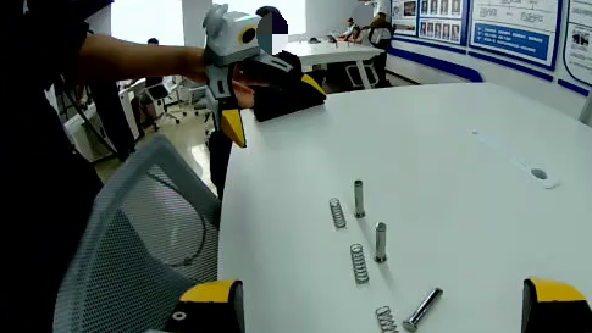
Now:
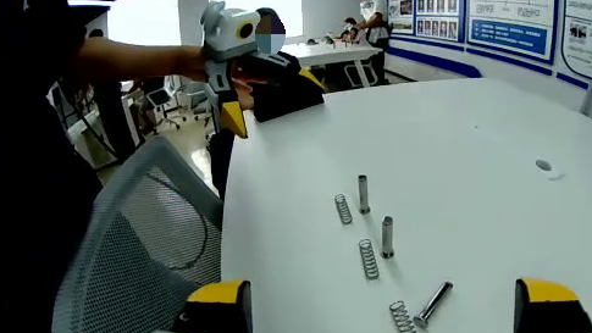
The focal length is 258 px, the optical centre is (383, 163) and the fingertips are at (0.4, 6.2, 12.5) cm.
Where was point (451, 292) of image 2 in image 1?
[441, 298]
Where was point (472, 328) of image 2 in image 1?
out of view
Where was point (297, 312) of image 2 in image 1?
[289, 313]
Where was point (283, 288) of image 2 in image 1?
[277, 289]
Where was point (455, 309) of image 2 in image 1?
[445, 314]
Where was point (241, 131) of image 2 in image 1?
[239, 139]
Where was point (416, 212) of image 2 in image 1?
[410, 218]
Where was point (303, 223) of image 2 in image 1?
[298, 226]
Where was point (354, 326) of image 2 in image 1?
[343, 328]
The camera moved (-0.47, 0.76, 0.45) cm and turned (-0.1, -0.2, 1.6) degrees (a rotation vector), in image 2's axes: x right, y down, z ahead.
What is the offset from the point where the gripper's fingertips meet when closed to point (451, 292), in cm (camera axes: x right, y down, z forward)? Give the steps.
In image 1: (441, 298)
Lens distortion: too large to triangulate
Estimated depth ≈ 25.0 cm
Right of the camera ≈ 7.4 cm
Down from the camera ≈ 14.1 cm
From the fingertips = (right, down, depth) - fingertips = (7.4, 14.1, 25.0) - (0.4, 6.2, 12.5) = (7.0, 7.9, 12.5) cm
Would the fingertips close on that exact spot? no
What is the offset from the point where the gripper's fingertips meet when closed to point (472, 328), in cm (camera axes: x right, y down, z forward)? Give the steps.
In image 1: out of view, so can't triangulate
Estimated depth ≈ 20.8 cm
Right of the camera ≈ 8.9 cm
Down from the camera ≈ 16.5 cm
From the fingertips = (right, down, depth) - fingertips = (8.9, 16.5, 20.8) - (0.4, 6.2, 12.5) = (8.5, 10.3, 8.3) cm
Would the fingertips close on that exact spot? no
